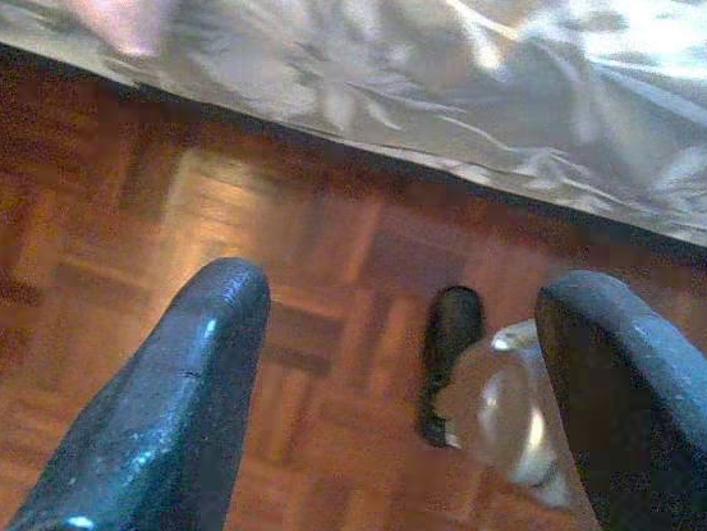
From this vantage point, how far off is the floor at (211, 242)?
27.2 inches, roughly.
From this vantage point, how far off is the spot at pixel (79, 282)?
27.2 inches, roughly.
From this vantage point, how far off is the spot at pixel (630, 321)?
2.9 inches, roughly.
From this vantage point, how far off is the spot at pixel (412, 330)?
27.0 inches, roughly.
From this vantage point, how far off is the spot at pixel (435, 27)?
11.5 inches, roughly.
From this vantage point, how far off is the spot at pixel (8, 355)?
27.5 inches, roughly.
